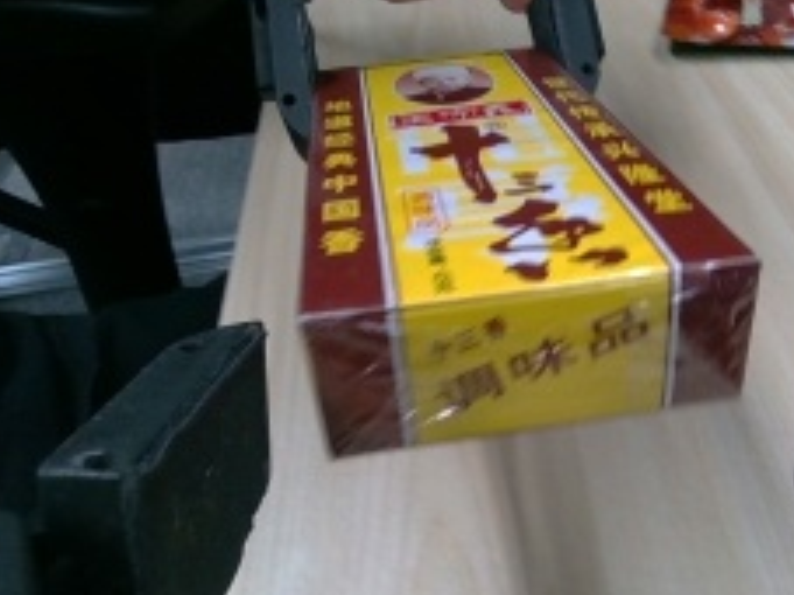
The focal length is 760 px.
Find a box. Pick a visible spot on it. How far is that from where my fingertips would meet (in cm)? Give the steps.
Where the fingertips would meet: pixel (521, 356), depth ≈ 11.2 cm
Box: pixel (515, 295), depth ≈ 9.8 cm
Ahead = object depth - fingertip depth = 9.8 - 11.2 = -1.4 cm
Right of the fingertips ≈ -0.2 cm
Down from the fingertips ≈ -0.9 cm
Distance = sqrt(ahead^2 + right^2 + down^2) = sqrt((-1.4)^2 + (-0.2)^2 + (-0.9)^2) = 1.7 cm
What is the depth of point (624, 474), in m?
0.190
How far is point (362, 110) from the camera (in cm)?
16.0
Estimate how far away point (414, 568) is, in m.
0.181
